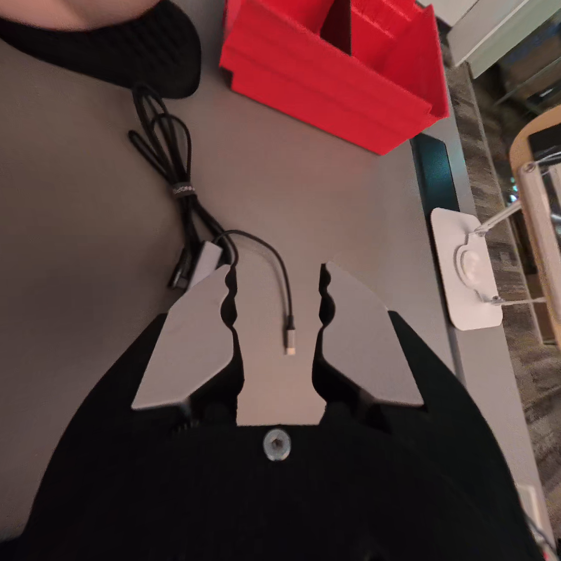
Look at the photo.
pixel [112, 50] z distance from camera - 23 centimeters.
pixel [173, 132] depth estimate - 25 centimeters.
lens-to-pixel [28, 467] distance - 17 centimeters.
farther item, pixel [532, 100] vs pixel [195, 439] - Pixel [532, 100].
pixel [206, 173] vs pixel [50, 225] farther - Pixel [206, 173].
